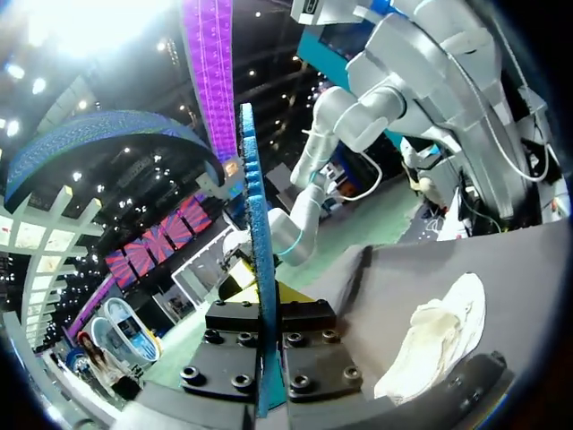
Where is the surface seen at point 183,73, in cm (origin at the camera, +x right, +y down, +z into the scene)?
(-232.5, -341.2, 317.1)

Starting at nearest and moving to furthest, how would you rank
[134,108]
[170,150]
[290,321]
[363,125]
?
[290,321], [363,125], [134,108], [170,150]

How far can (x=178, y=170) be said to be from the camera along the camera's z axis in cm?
549.9

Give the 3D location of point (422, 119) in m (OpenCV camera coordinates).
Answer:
(0.473, -0.317, 0.440)

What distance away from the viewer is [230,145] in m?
5.73

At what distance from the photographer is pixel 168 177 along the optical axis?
17.826ft

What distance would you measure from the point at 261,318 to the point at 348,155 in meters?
5.34

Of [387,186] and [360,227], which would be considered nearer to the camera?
[360,227]

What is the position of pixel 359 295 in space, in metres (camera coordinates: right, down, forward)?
(0.268, 0.273, 0.562)

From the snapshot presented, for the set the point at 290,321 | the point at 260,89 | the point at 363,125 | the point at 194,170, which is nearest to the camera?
the point at 290,321

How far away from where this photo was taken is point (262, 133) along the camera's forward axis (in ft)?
22.23

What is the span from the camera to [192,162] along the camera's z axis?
5.71 m

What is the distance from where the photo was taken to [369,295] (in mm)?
519

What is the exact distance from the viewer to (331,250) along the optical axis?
137.27 inches

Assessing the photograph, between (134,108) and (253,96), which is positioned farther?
(253,96)

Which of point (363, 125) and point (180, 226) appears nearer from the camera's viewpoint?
point (363, 125)

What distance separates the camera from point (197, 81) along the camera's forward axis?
328.6 cm

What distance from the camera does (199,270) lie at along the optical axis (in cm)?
627.0

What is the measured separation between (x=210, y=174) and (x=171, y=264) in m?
3.66

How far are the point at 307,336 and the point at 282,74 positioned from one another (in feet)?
21.48

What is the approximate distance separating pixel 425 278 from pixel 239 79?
5.70 m

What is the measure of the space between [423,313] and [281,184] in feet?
22.23

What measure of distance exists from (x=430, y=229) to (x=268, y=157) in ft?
20.15
